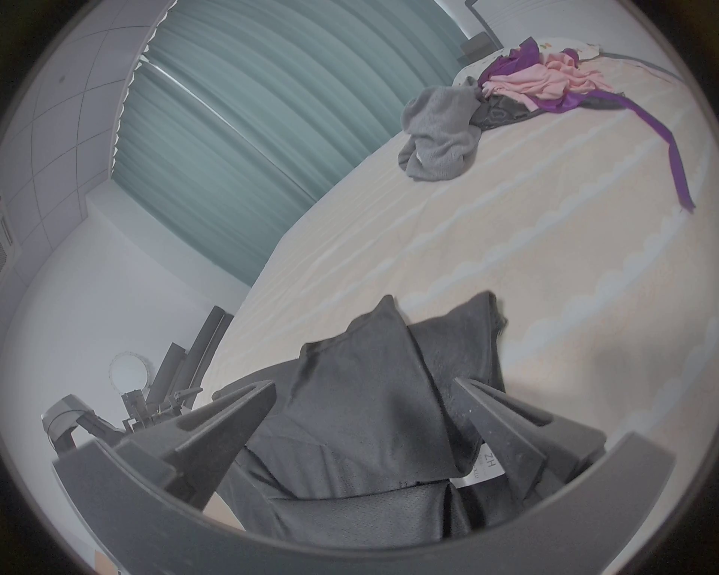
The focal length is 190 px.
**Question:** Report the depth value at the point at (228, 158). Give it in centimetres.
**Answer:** 126.2 centimetres

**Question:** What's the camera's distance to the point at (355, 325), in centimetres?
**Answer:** 20.1 centimetres

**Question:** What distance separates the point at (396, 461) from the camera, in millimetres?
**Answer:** 87 millimetres

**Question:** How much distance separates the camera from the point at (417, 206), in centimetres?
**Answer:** 27.1 centimetres

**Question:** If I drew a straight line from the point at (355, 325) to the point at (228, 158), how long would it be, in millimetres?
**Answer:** 1907 millimetres

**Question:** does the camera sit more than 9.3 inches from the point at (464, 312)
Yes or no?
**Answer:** no

